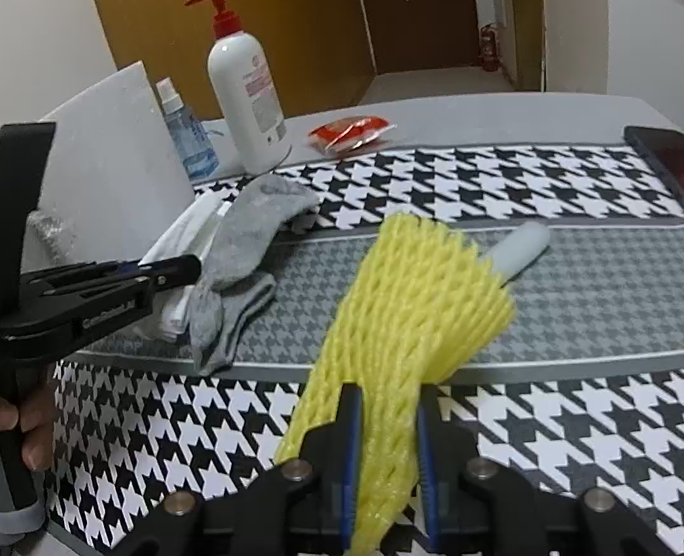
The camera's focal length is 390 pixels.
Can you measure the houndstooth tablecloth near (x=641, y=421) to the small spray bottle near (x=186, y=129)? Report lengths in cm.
That's roughly 47.6 cm.
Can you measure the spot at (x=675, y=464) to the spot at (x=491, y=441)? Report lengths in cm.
That's roughly 8.5 cm.
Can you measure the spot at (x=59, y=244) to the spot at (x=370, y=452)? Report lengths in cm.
That's roughly 25.7 cm.
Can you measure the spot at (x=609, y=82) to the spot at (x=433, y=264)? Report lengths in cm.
That's roughly 127.5 cm.
